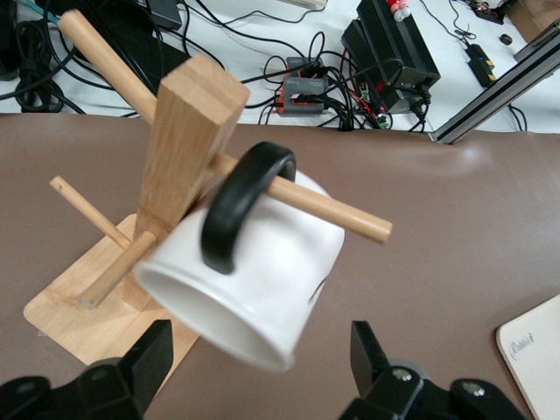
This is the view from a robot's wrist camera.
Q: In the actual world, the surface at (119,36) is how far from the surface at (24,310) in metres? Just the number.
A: 0.41
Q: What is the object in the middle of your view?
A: A white mug with a black handle
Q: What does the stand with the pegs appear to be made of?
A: It appears to be made of light-coloured wood.
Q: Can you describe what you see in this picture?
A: A white mug with a black handle hangs from a wooden peg stand on a brown surface, with a tangle of black cables and electronics behind it and black gripper fingers at the bottom.
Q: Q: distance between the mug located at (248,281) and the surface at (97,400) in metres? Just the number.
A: 0.07
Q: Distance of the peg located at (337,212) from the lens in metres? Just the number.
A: 0.14
